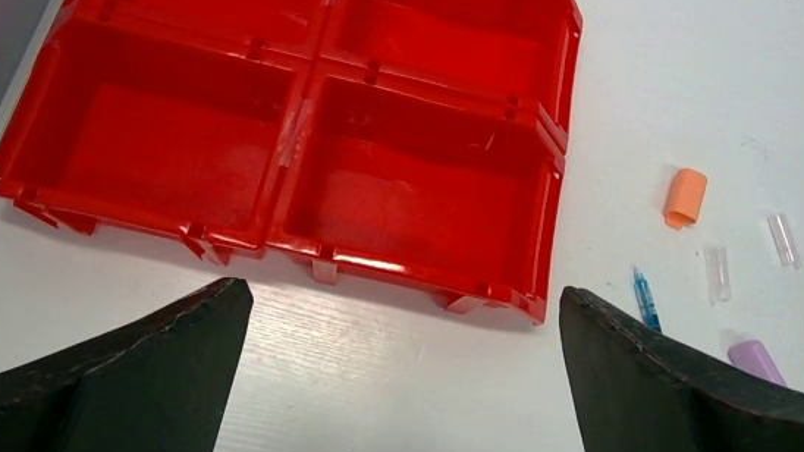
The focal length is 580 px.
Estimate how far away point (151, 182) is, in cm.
38.9
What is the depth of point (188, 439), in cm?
11.5
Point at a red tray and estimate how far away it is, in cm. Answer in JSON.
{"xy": [313, 116], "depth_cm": 33.8}
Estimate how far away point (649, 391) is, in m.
0.090
